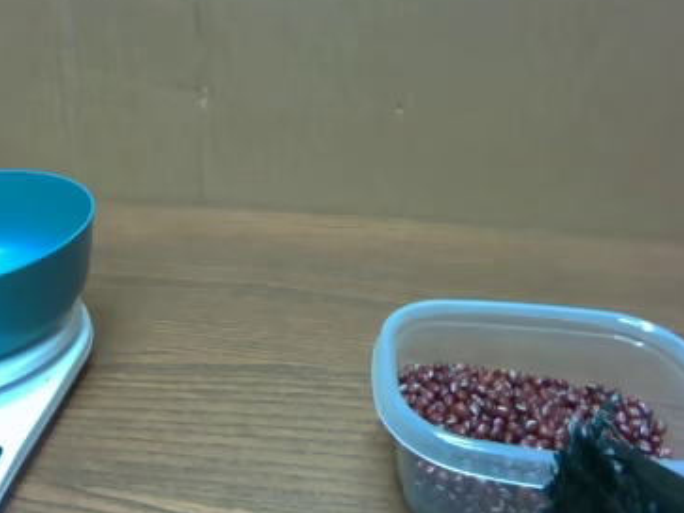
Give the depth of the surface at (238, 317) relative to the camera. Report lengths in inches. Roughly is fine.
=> 18
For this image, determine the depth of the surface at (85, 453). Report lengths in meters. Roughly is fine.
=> 0.32
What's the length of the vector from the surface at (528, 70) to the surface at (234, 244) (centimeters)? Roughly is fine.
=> 30
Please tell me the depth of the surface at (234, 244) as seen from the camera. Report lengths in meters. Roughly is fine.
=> 0.56
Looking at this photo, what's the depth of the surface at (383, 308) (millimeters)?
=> 478
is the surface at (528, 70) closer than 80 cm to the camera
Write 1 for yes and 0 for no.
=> 1
